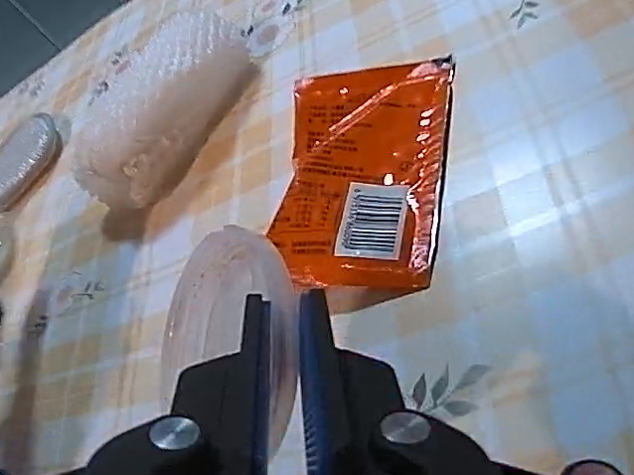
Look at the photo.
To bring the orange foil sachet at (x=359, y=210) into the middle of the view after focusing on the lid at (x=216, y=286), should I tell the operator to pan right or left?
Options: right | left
right
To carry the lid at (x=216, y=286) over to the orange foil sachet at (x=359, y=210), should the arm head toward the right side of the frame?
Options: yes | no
yes
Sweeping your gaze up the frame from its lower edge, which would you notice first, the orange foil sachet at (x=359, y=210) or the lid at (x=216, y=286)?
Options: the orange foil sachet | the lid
the lid
